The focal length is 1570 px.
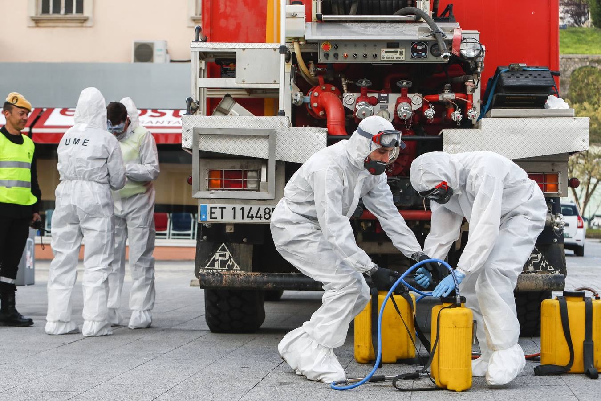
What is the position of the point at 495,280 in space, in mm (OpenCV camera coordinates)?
(1110, 456, 8969)

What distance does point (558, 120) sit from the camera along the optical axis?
10945 millimetres

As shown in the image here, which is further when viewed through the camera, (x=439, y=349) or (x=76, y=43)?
(x=76, y=43)

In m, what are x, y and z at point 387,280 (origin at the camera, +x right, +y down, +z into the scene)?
(0.48, 0.44, 8.73)

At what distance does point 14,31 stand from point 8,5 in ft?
1.98

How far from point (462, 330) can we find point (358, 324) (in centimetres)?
172

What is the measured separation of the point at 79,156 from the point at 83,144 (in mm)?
134

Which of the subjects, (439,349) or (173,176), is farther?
(173,176)

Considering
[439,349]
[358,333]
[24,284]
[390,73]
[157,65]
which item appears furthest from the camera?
[157,65]

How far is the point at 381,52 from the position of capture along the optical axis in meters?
11.4

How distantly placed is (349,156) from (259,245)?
2.88 metres

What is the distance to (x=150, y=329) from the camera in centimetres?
1367

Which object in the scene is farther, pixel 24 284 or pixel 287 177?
pixel 24 284

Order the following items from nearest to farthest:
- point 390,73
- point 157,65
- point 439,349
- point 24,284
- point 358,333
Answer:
point 439,349 → point 358,333 → point 390,73 → point 24,284 → point 157,65

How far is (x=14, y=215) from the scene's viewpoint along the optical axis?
14062mm

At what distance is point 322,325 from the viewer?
29.7 ft

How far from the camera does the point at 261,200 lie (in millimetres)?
11086

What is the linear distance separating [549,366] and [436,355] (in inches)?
37.4

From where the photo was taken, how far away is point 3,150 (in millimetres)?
14211

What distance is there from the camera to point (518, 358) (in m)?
8.80

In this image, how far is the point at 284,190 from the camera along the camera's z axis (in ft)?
34.8

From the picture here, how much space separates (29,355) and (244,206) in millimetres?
1813

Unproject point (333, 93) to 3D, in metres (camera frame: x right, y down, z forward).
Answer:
(0.25, -0.82, 12.02)
